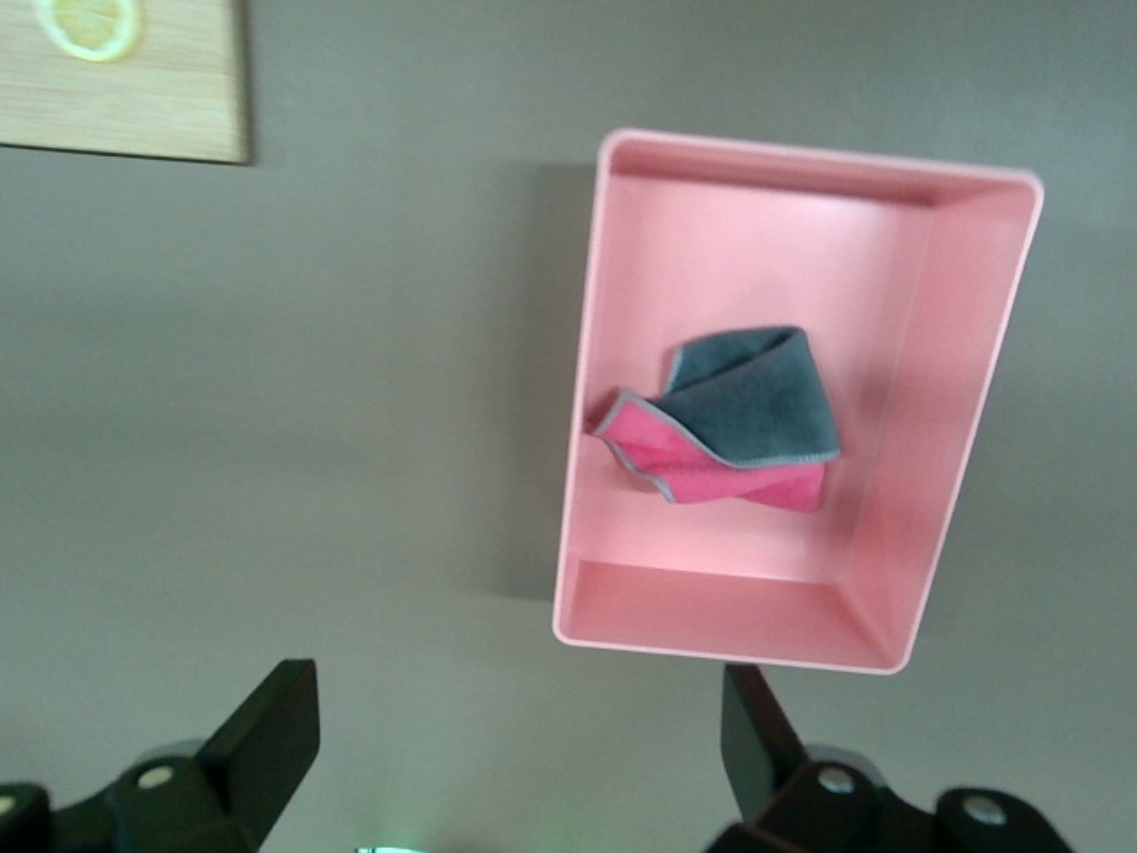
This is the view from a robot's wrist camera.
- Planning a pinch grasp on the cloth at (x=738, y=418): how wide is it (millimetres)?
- 119 mm
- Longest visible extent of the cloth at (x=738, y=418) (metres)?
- 0.167 m
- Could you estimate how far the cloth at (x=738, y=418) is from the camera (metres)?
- 0.493 m
